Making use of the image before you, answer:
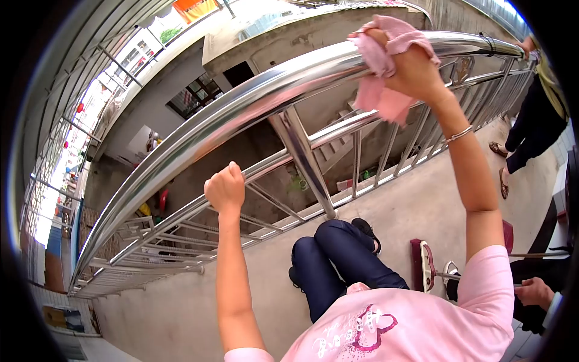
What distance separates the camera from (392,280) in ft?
1.64

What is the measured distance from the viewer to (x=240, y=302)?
281 millimetres

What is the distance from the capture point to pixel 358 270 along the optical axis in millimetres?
532

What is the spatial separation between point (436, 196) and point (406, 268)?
1.567 ft

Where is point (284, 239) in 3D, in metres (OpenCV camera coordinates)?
(-0.072, 0.277, 1.061)

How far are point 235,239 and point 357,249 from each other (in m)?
0.39

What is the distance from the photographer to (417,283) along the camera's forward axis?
741 millimetres

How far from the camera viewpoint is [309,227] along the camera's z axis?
103.9 centimetres

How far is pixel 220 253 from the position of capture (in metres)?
0.33

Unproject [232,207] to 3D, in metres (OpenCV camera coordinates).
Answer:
(-0.128, 0.030, 0.356)

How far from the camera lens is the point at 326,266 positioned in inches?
23.93

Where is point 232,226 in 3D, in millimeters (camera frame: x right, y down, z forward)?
(-125, 67, 345)

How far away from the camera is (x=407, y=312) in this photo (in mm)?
204

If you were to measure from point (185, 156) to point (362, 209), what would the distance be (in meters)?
0.97

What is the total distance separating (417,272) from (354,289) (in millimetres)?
563

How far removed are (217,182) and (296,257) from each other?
1.364ft

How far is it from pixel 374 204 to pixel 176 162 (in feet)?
3.29

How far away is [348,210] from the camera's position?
1.04 meters
